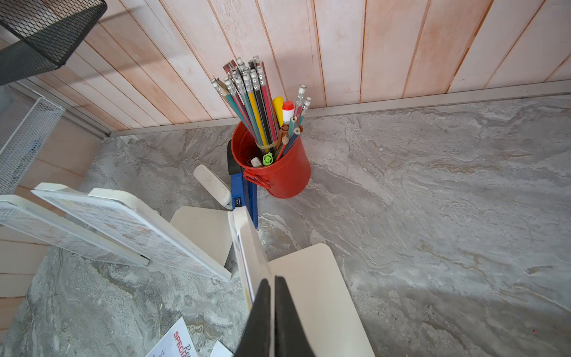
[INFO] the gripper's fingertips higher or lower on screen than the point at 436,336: higher
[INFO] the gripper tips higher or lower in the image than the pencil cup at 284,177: lower
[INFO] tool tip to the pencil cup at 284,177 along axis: 191 millimetres
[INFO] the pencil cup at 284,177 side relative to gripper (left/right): right
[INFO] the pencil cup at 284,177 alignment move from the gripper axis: right 12 millimetres / down 41 millimetres
